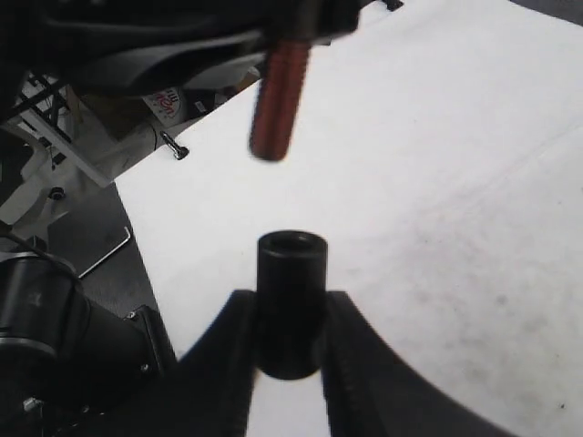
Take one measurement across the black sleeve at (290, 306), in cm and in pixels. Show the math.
Actual size ~ 3.7 cm
Endpoints: (289, 380), (292, 230)
Size in the image = sqrt((292 - 289)**2 + (380 - 230)**2) = 150 px
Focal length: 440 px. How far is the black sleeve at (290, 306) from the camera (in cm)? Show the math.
Depth = focal length * actual size / size in the image = 440 * 3.7 / 150 = 10.9 cm
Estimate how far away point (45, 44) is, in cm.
10.6
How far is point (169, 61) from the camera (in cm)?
11.5
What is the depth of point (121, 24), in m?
0.098
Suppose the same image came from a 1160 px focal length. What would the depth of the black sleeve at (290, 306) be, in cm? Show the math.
Depth = focal length * actual size / size in the image = 1160 * 3.7 / 150 = 28.6 cm
